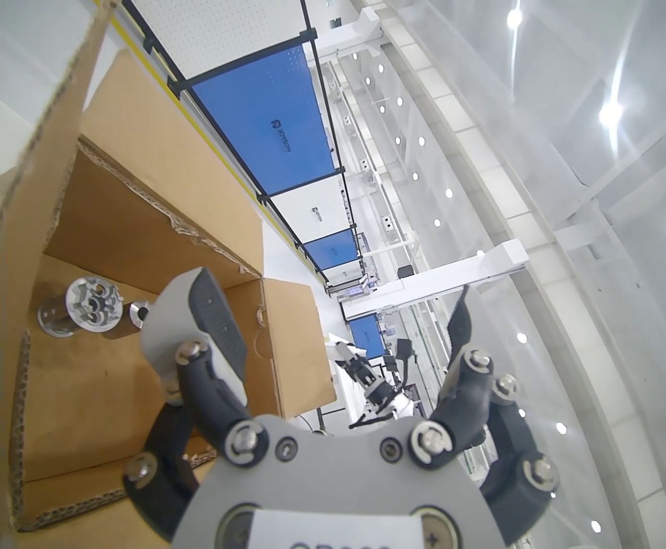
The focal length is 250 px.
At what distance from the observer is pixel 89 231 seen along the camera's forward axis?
243mm

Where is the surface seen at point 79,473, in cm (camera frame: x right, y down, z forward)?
(-25.8, 19.8, 21.8)

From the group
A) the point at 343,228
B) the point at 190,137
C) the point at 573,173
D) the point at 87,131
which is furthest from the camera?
the point at 573,173

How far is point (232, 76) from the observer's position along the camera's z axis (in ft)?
6.422

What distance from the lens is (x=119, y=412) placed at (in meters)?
0.280

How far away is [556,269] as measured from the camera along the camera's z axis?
6.609 meters

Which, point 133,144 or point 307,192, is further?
point 307,192

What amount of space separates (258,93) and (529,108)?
7.199 meters

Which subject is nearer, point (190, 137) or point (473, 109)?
point (190, 137)

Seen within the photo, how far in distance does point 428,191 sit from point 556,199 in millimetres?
3995

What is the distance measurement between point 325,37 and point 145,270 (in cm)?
1074.4

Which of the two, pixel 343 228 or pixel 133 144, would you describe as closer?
pixel 133 144

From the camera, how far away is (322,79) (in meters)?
2.188

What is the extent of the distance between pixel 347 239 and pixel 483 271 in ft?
15.618

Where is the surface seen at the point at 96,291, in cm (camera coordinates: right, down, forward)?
(-24.9, 1.7, 24.1)

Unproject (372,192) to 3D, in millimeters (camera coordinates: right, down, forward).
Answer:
(1189, -2963, 8865)

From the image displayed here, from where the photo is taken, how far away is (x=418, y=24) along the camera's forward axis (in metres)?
7.749

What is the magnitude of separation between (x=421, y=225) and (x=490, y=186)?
2580 mm

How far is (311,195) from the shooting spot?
351.7 centimetres

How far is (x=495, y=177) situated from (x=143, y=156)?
890.0 cm

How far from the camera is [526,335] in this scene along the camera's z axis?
7329 millimetres

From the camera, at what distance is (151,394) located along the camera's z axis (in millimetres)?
330

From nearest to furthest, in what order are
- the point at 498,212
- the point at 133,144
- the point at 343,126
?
the point at 133,144 → the point at 498,212 → the point at 343,126
